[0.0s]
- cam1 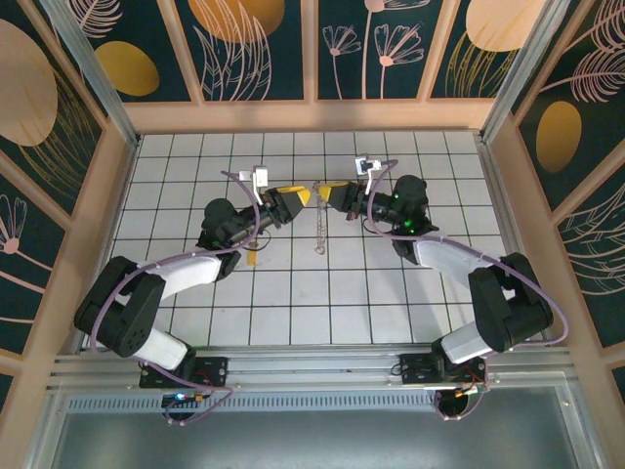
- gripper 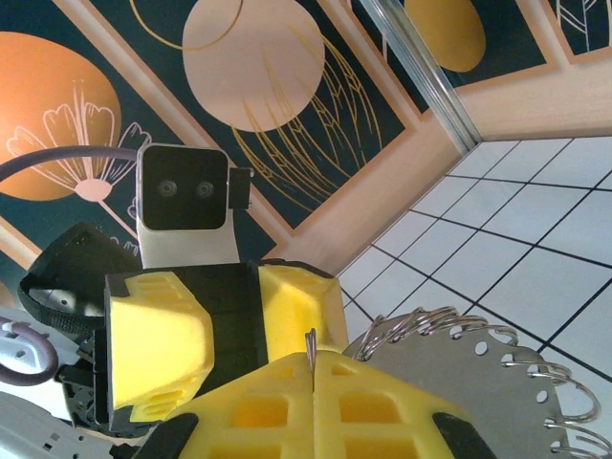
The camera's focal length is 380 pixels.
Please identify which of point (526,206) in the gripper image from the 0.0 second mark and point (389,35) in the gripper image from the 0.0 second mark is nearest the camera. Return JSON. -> {"value": "point (526,206) in the gripper image from the 0.0 second mark"}
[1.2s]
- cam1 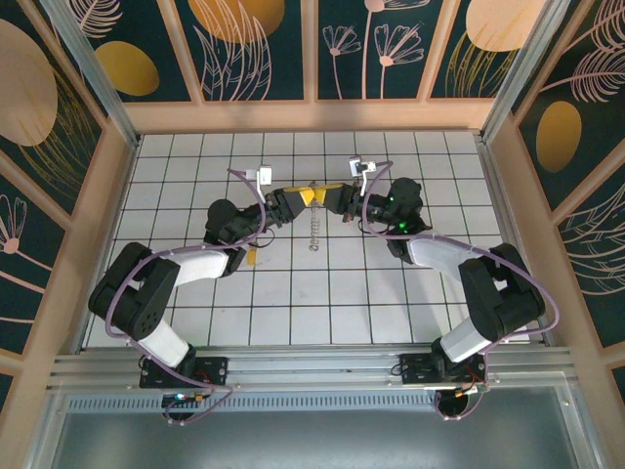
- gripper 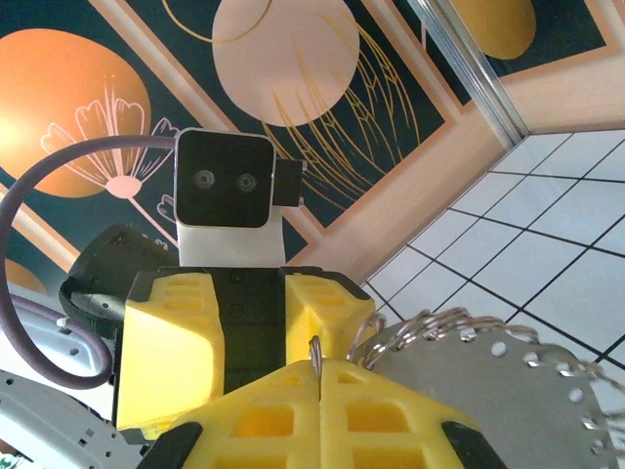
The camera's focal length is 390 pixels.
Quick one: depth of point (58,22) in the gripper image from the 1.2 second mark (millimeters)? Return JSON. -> {"value_mm": 594}
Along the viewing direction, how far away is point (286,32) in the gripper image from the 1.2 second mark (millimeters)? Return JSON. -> {"value_mm": 655}
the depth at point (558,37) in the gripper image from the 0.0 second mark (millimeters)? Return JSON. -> {"value_mm": 489}
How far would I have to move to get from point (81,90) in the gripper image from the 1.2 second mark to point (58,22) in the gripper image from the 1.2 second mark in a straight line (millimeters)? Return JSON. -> {"value_mm": 100}
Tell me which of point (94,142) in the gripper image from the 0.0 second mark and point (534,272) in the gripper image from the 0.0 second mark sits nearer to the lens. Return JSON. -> {"value": "point (534,272) in the gripper image from the 0.0 second mark"}
